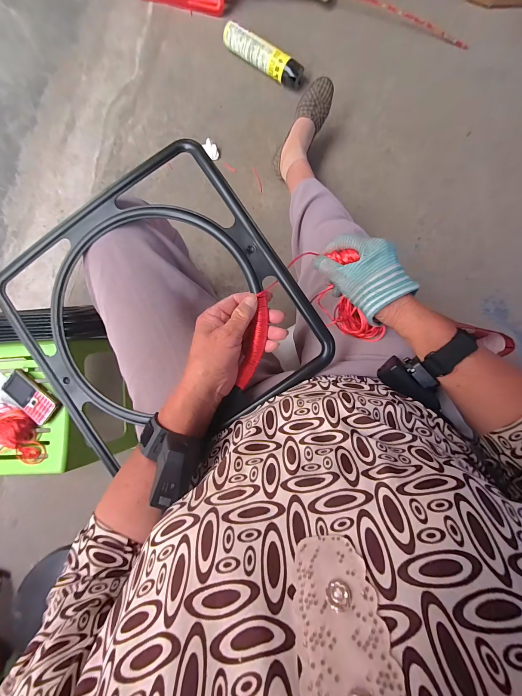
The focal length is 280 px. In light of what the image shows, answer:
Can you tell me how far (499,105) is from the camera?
0.795 m

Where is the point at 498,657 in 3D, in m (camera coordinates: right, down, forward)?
(0.099, 0.129, 0.128)

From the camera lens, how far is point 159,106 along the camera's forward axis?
87.0 centimetres

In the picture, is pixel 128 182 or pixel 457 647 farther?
pixel 128 182

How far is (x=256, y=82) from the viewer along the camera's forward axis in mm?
847

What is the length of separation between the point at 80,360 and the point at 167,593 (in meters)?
0.589

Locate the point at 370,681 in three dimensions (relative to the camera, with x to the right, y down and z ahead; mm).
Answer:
(45, 139, 127)

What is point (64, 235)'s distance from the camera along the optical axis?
1.130 ft

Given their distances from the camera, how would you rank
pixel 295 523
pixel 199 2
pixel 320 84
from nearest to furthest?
pixel 295 523 < pixel 320 84 < pixel 199 2

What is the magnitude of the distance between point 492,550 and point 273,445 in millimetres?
152

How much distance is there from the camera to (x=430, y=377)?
12.59 inches

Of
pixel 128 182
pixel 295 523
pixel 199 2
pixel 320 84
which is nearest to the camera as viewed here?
pixel 295 523

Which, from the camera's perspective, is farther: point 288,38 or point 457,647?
point 288,38

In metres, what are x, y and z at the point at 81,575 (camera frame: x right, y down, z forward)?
(-0.169, 0.212, 0.274)

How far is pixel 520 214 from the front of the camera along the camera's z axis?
2.569ft

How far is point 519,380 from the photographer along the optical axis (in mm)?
292

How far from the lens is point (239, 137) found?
2.816 feet

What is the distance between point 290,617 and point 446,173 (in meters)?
1.055

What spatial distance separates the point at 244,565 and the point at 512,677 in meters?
0.122

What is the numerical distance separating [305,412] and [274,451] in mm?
49

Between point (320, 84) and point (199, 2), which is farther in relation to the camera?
point (199, 2)

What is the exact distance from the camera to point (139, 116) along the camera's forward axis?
87.5 centimetres

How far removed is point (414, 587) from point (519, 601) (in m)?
0.048
